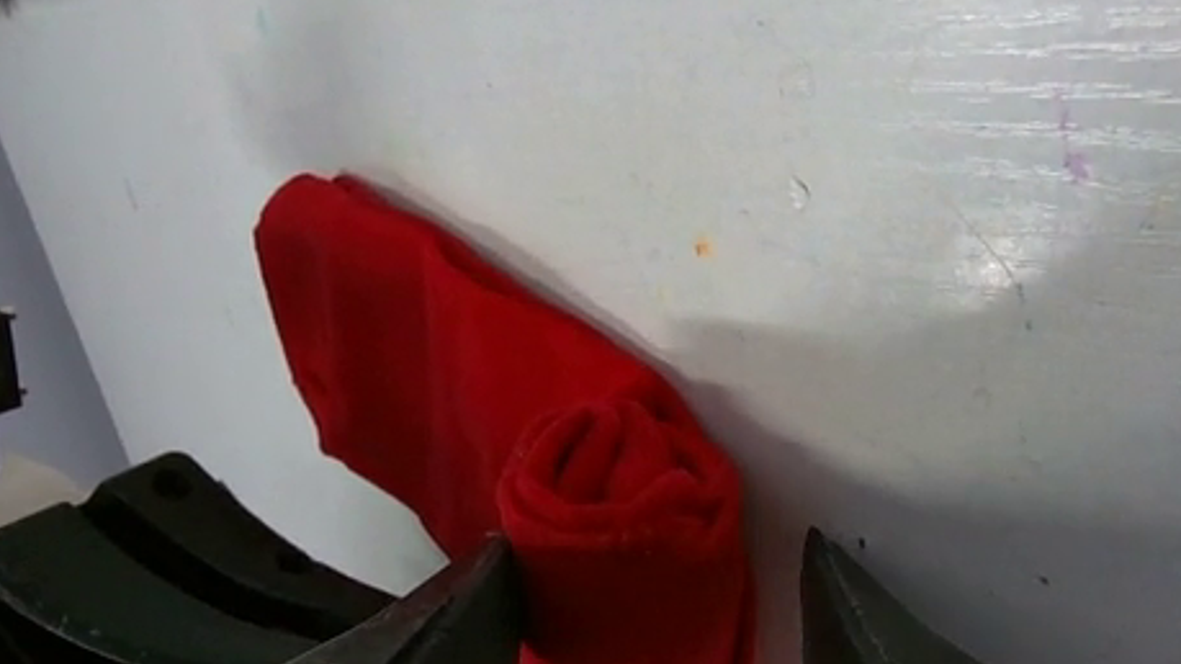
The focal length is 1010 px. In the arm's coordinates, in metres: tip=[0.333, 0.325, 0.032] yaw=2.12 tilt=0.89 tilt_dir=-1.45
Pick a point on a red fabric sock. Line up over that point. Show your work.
Red fabric sock: pixel (451, 389)
Spot straight below the gripper: (660, 562)
Gap right in the image: about -0.068 m
Gap up in the image: about 0.000 m
Image right, in the arm's axes = (cos(yaw), sin(yaw)) = (cos(2.12), sin(2.12)) = (-0.522, 0.853)
Image up, in the arm's axes = (-sin(yaw), cos(yaw)) = (-0.853, -0.522)
Move = gap right * image right + gap up * image up = -0.068 * (-0.522, 0.853) + 0.000 * (-0.853, -0.522) = (0.035, -0.058) m
Goal = tip + move = (0.333, 0.325) + (0.035, -0.058) = (0.368, 0.267) m
Length of the move = sqrt(0.035^2 + (-0.058)^2) = 0.068 m
Already lined up (within 0.02 m)? 0.068 >= 0.02, so no
